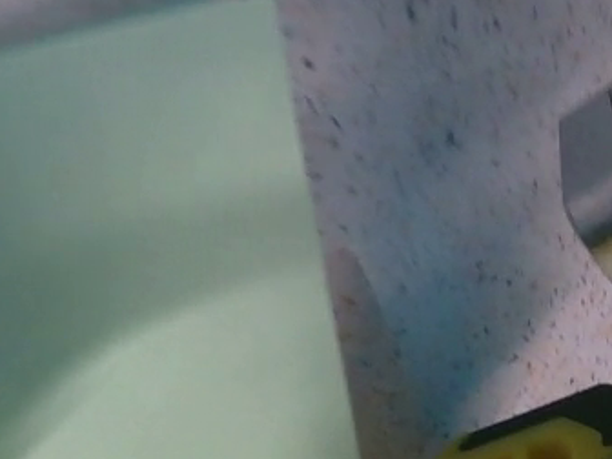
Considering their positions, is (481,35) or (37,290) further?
(481,35)

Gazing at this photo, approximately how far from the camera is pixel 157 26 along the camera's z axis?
12.1 centimetres

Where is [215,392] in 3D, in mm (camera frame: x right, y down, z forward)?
(-17, 31, 131)

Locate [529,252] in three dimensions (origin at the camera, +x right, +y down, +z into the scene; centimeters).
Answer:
(6.4, 0.7, 20.5)

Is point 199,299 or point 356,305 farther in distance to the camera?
point 356,305

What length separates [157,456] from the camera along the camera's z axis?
12.3cm

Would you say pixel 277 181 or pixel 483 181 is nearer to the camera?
pixel 277 181

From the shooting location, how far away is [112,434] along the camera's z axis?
0.383ft

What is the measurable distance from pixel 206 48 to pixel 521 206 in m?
0.110

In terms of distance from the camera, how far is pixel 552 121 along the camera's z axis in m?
0.210

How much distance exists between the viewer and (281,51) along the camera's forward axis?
14.0 cm

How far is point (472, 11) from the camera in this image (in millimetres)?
181

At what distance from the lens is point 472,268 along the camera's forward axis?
186mm

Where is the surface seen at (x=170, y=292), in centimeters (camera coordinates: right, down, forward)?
(-2.4, 1.1, 12.4)

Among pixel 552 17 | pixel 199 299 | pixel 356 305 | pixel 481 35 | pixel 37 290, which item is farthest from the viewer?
pixel 552 17

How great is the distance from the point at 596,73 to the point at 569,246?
5.4 cm

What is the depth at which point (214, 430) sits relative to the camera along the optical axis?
131 mm

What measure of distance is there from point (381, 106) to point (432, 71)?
2.0 centimetres

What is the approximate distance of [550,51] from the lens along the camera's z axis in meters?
0.207

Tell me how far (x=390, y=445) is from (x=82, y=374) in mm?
83

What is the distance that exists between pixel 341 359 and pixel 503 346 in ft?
0.214

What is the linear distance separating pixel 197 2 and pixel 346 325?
0.072m

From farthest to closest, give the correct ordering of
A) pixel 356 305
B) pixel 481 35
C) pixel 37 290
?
1. pixel 481 35
2. pixel 356 305
3. pixel 37 290
